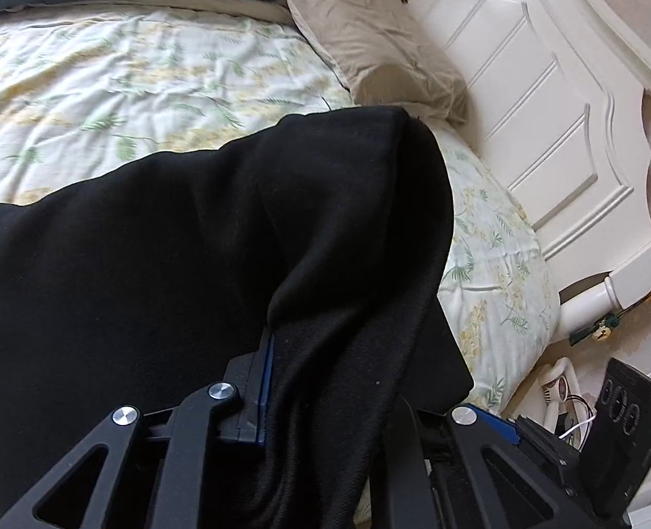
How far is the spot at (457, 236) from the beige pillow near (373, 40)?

396mm.

